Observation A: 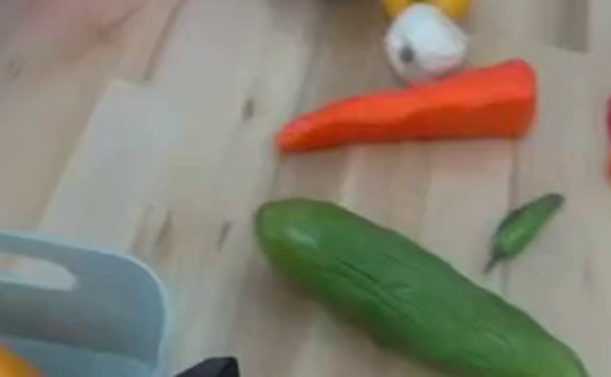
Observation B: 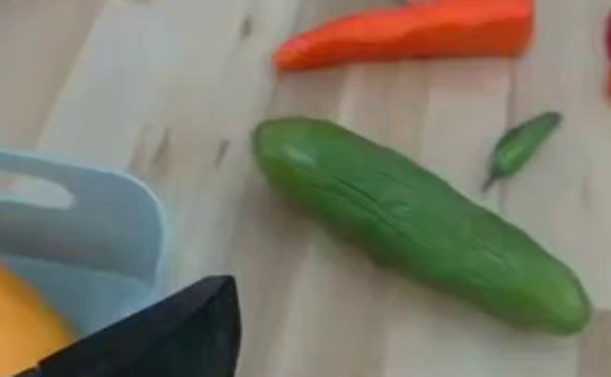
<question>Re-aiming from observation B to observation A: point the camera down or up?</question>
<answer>up</answer>
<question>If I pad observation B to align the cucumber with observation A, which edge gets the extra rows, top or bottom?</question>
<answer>top</answer>
